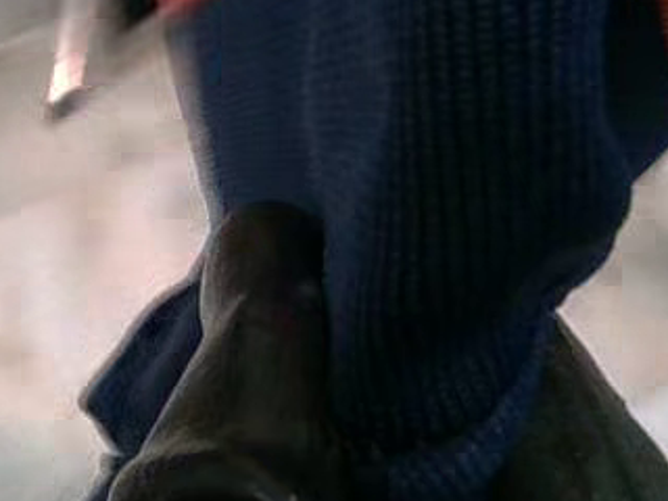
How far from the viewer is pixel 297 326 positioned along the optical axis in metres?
0.065

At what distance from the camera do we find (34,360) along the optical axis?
802mm

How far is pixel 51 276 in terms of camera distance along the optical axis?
848 millimetres

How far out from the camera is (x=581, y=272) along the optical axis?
0.062 metres

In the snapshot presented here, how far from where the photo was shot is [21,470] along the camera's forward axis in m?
0.751

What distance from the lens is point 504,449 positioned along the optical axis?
0.202ft

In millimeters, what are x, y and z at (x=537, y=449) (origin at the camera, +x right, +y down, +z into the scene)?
(14, 14, 63)

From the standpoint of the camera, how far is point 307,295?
6.9 centimetres

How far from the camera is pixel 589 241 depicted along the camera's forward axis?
0.059m

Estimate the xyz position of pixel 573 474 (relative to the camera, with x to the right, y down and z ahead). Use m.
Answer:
(0.016, 0.015, 0.062)

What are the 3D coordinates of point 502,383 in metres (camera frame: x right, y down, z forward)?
(0.012, 0.009, 0.062)

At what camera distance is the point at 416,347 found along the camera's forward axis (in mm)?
59
